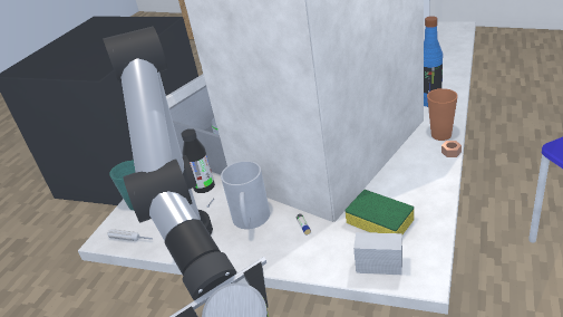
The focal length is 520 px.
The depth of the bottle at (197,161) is 114 centimeters.
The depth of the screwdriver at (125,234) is 109 centimeters.
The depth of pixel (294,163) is 102 centimeters.
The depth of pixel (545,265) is 195 centimeters.
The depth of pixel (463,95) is 136 centimeters.
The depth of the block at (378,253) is 89 centimeters.
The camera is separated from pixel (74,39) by 268 centimeters.
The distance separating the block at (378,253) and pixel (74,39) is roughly 227 centimeters.
